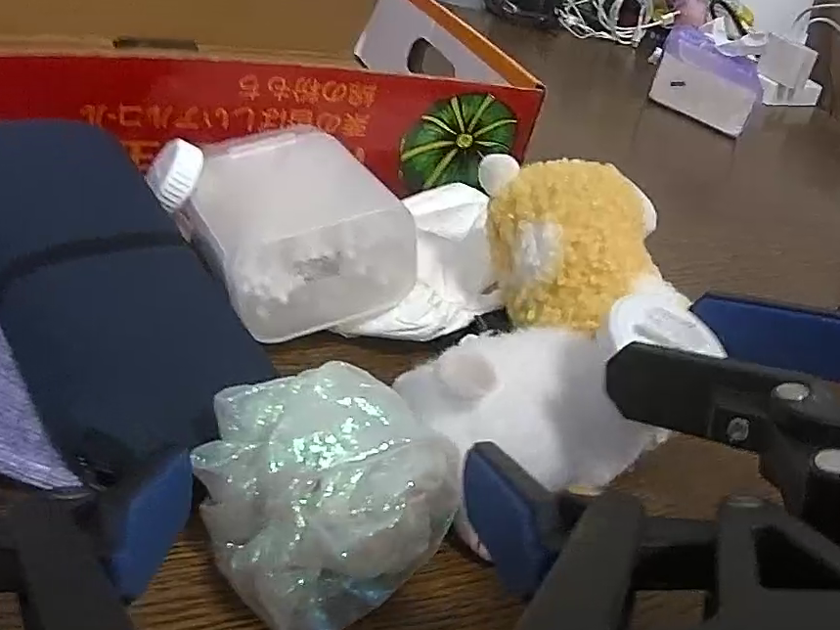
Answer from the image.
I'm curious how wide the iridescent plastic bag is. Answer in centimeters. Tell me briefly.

Close to 6.2 centimeters.

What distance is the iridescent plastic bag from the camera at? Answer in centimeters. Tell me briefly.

Roughly 15.2 centimeters from the viewpoint.

